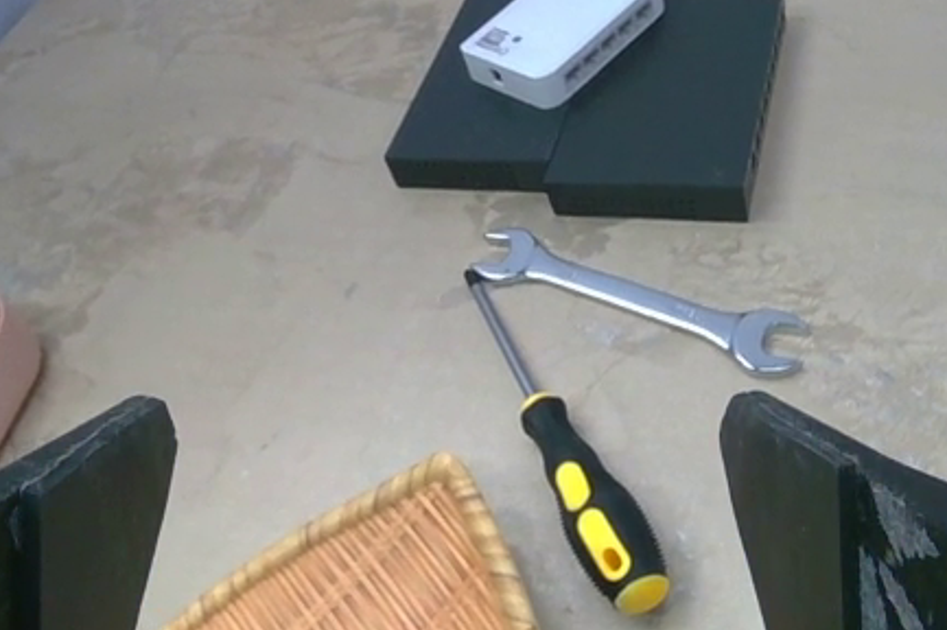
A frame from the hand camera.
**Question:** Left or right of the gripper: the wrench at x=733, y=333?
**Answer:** right

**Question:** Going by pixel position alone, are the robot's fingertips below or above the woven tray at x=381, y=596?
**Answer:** above

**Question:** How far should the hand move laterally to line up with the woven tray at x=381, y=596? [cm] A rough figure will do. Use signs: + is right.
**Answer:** -3

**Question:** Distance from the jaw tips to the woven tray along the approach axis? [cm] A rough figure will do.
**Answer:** 8

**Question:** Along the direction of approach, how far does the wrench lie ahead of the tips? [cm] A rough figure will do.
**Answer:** 18

